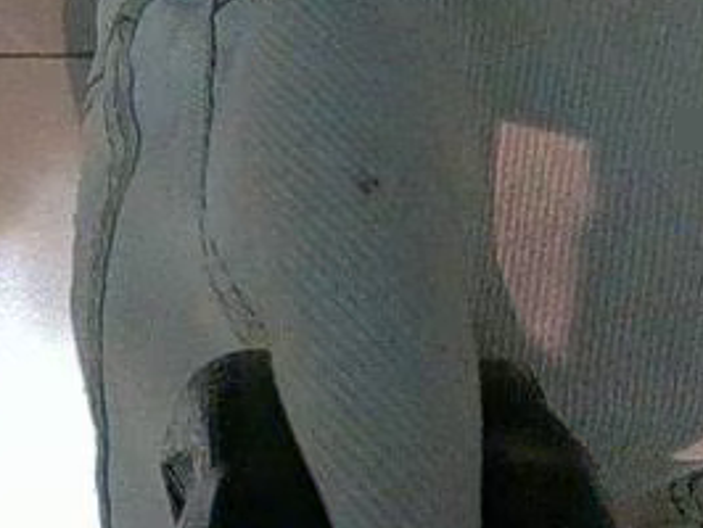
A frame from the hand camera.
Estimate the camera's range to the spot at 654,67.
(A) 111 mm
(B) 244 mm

A

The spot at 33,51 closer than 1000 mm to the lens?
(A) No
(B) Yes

B

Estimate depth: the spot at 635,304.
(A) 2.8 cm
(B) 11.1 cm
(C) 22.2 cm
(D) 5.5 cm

B

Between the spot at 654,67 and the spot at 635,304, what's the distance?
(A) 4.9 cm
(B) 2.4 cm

B

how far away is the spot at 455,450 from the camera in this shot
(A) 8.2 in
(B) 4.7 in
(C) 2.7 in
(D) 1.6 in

C

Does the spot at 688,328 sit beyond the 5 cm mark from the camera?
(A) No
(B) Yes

B

